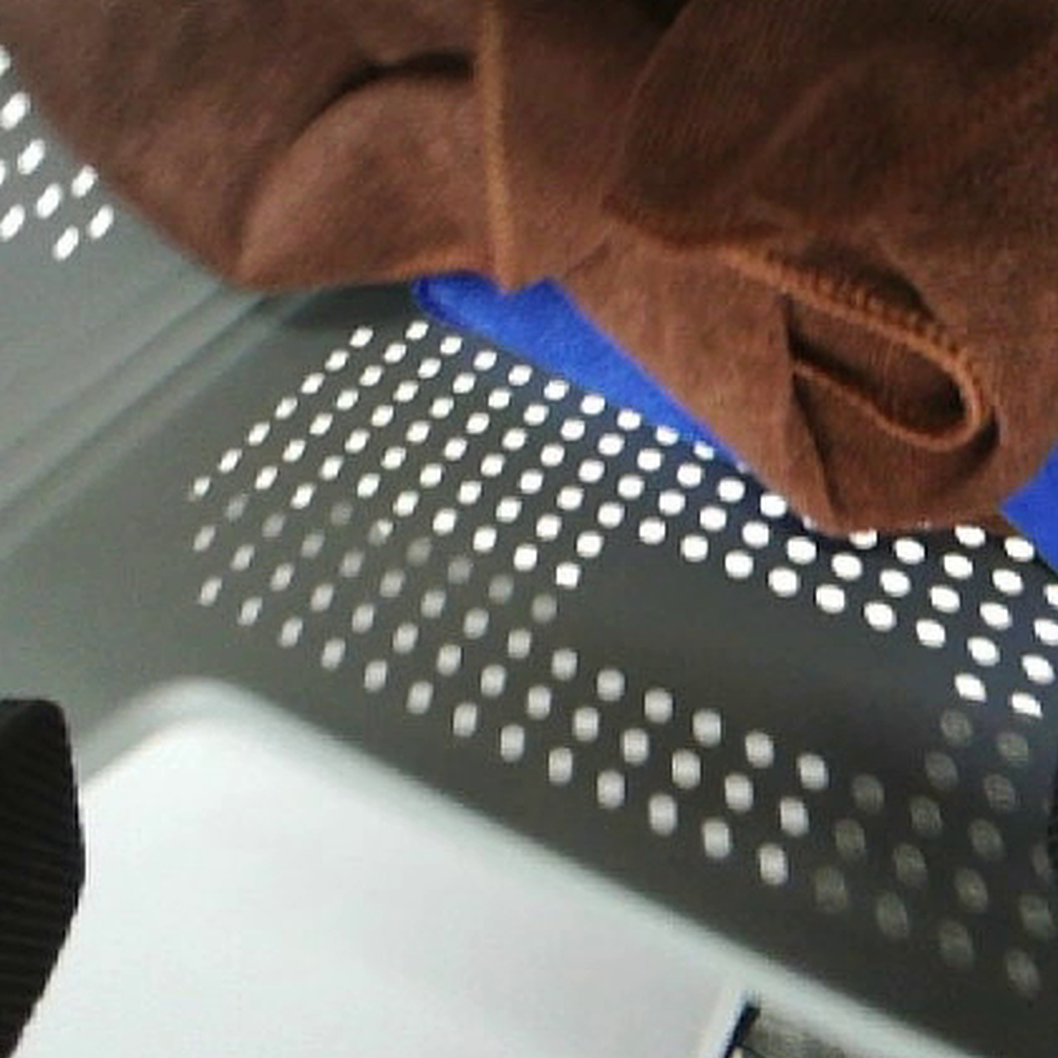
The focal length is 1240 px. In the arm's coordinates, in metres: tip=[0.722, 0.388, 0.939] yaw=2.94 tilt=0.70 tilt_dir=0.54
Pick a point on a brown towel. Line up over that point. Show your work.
Brown towel: pixel (767, 127)
Spot straight below the gripper: (963, 190)
Gap right in the picture: about -0.025 m
Gap up in the picture: about 0.013 m
Picture right, in the arm's axes = (cos(yaw), sin(yaw)) = (cos(2.94), sin(2.94)) = (-0.980, 0.200)
Picture up, in the arm's axes = (-sin(yaw), cos(yaw)) = (-0.200, -0.980)
Move = gap right * picture right + gap up * picture up = -0.025 * (-0.980, 0.200) + 0.013 * (-0.200, -0.980) = (0.022, -0.018) m
Target = tip + move = (0.722, 0.388) + (0.022, -0.018) = (0.744, 0.370) m
Length of the move = sqrt(0.022^2 + (-0.018)^2) = 0.028 m
Lined up already (within 0.02 m)? 0.028 >= 0.02, so no
